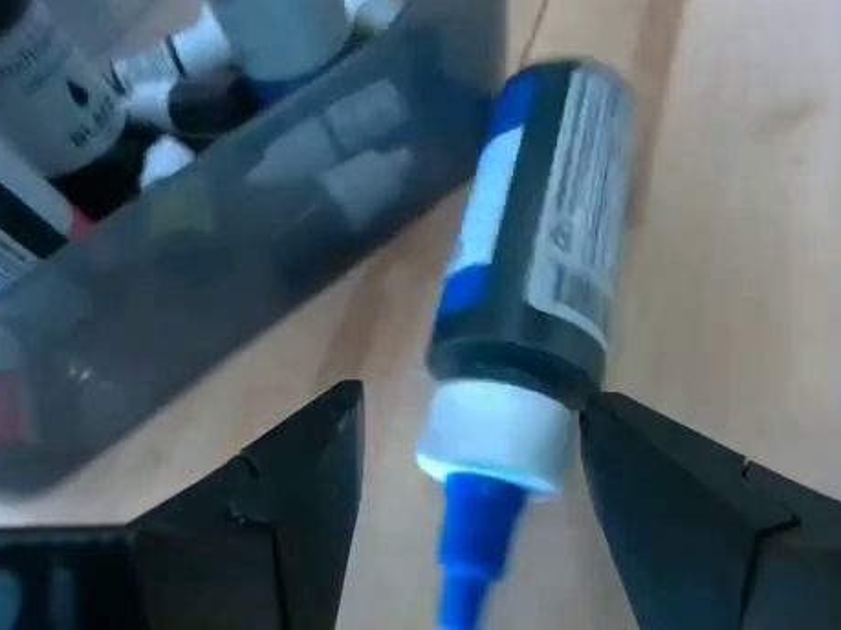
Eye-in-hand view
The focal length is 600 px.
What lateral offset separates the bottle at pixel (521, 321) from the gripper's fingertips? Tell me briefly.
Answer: 7 millimetres to the right or so.
